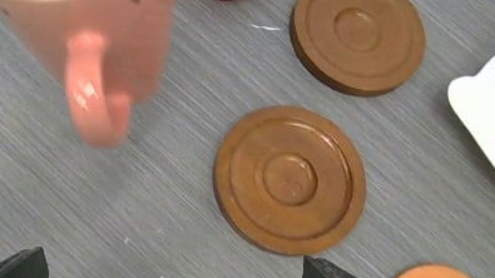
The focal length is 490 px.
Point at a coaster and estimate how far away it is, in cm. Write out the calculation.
Pixel: (291, 185)
Edges: (214, 180), (365, 180)
Size in pixels = 365 - 214 = 151 px
Actual size: about 10.9 cm
Depth = focal length * actual size / size in pixels = 490 * 10.9 / 151 = 35.4 cm
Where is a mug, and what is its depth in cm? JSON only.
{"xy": [104, 0], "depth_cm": 17.9}
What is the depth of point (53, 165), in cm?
33.2
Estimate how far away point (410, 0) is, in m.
0.411
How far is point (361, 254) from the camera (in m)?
0.345
